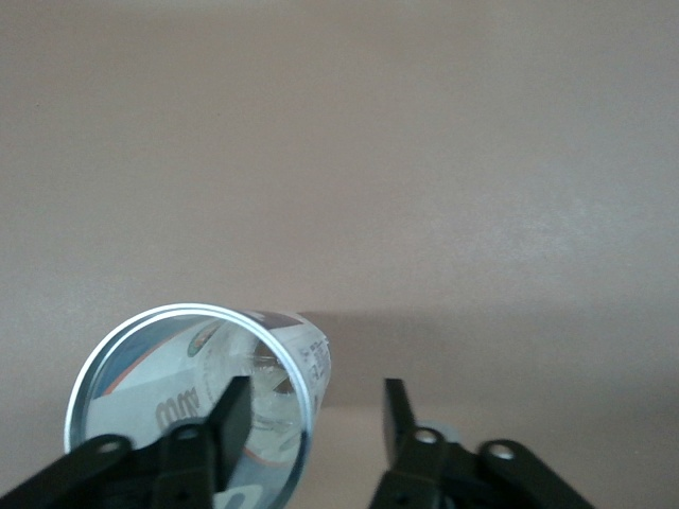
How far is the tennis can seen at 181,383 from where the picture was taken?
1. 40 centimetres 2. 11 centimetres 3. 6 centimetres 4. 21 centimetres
4.
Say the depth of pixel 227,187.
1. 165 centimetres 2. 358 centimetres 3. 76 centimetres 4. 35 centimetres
4.
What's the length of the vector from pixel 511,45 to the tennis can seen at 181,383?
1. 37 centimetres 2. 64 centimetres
1.
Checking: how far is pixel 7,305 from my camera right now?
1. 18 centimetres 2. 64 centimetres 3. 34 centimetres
3.
